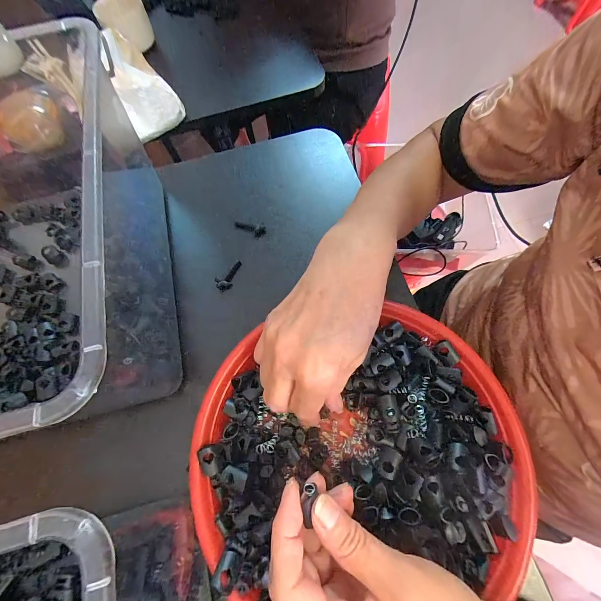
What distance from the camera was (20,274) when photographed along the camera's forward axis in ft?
1.012

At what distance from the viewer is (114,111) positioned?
269mm

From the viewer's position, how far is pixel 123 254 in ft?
1.004

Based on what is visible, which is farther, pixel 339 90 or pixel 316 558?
pixel 339 90

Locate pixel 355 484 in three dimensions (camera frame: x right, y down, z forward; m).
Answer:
(0.039, 0.132, 0.208)

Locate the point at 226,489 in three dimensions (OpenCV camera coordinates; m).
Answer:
(-0.053, 0.136, 0.211)

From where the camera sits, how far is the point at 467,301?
378 mm

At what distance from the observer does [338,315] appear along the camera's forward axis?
0.177 meters

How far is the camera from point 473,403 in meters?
0.225

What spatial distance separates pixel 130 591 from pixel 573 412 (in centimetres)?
34.3

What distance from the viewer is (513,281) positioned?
12.32 inches

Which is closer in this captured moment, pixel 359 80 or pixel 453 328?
pixel 453 328

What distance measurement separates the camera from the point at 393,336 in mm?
248

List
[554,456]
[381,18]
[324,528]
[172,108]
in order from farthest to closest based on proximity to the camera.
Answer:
[381,18]
[172,108]
[554,456]
[324,528]

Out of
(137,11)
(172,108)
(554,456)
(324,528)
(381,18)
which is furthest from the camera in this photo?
(381,18)

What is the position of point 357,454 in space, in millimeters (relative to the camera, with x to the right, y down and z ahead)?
(45, 121, 229)

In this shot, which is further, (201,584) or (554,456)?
(554,456)

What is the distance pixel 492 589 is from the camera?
0.182 meters

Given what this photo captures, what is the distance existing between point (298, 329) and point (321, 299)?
0.024m

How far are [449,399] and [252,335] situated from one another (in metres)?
0.166

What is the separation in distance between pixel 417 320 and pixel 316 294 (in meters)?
0.113

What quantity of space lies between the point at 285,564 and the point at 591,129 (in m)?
0.325

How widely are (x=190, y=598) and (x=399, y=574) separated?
0.483 feet
